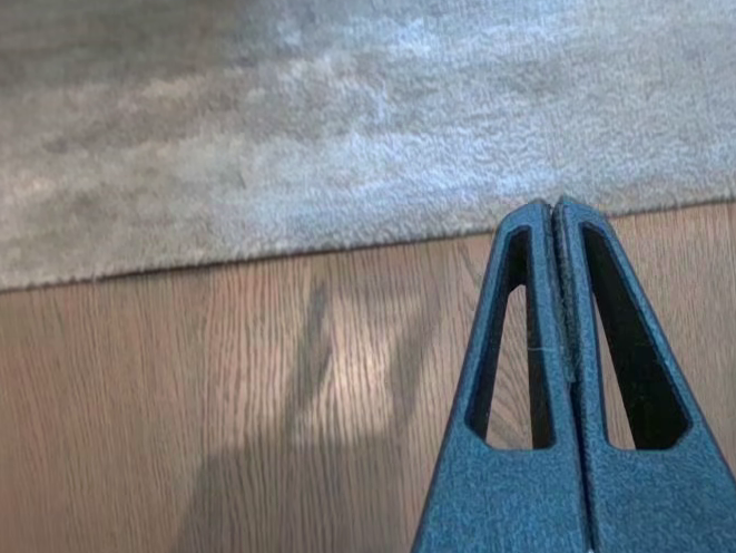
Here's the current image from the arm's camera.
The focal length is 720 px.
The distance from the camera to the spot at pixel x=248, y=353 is 69 centimeters.
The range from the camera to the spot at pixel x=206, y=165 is 72 centimeters.
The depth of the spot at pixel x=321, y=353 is 68 centimeters.
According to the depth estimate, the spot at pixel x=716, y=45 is 63 centimeters from the camera.
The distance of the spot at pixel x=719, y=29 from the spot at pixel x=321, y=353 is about 48 centimeters.
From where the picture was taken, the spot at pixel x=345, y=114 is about 70 centimeters away.
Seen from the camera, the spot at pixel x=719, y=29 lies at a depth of 63 centimeters.
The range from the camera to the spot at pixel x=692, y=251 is 61 centimeters.
